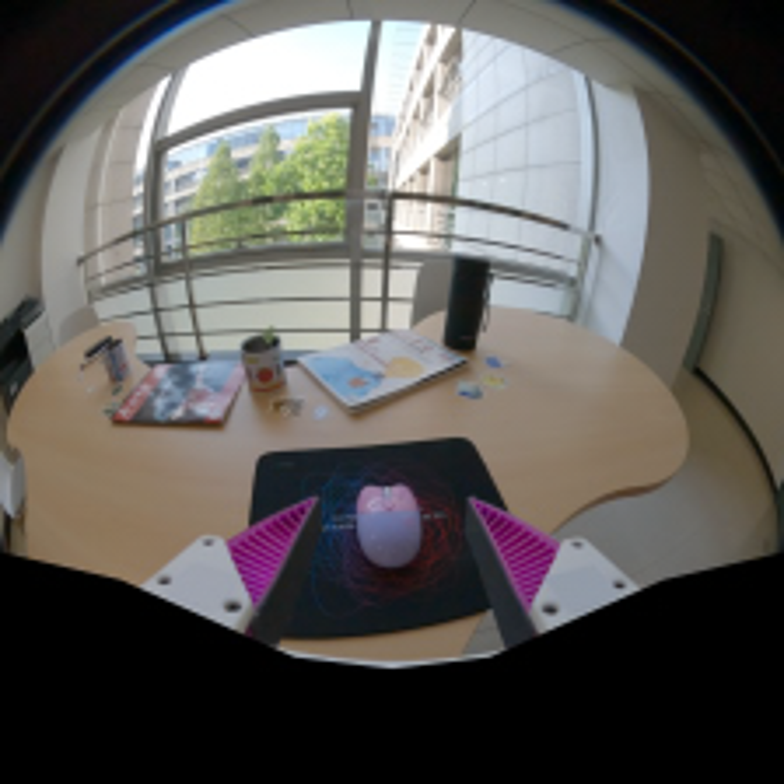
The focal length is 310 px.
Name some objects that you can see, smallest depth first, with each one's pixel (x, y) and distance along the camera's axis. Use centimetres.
black mouse pad: [341, 593]; 24.1 cm
pink computer mouse: [390, 533]; 26.1 cm
small potted plant: [260, 355]; 45.7 cm
red grey magazine: [173, 393]; 47.1 cm
small puzzle piece: [474, 390]; 55.1 cm
white blue book: [365, 372]; 55.8 cm
black cylindrical speaker: [470, 278]; 59.3 cm

